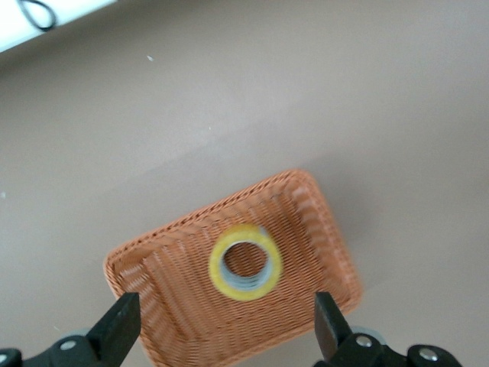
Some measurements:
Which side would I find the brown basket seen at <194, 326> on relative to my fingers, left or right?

Left, judging by the image.

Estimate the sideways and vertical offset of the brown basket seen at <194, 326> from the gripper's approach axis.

The gripper should go 8.1 centimeters to the left and 21.1 centimeters down.

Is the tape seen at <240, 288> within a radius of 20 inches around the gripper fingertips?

yes

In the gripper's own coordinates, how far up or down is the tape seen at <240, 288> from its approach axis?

The up/down offset of the tape seen at <240, 288> from the tool axis, in the gripper's own frame, is 12.2 centimeters down.

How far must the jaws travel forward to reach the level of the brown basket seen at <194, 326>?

Roughly 33.0 centimeters ahead of the tips.

